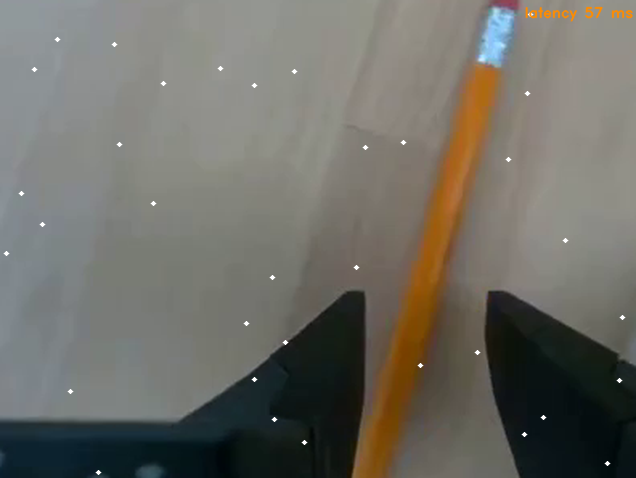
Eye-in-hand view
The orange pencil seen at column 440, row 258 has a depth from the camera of 0.12 m.
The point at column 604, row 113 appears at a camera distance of 0.12 m.
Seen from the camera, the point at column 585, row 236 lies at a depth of 0.12 m.
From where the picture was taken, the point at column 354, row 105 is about 0.12 m away.
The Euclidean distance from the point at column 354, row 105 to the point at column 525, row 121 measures 0.04 m.
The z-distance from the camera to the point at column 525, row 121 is 0.12 m.
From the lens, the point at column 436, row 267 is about 0.12 m away.
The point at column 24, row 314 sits 0.13 m from the camera.
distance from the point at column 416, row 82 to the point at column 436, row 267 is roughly 0.05 m
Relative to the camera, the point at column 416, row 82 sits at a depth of 0.12 m.
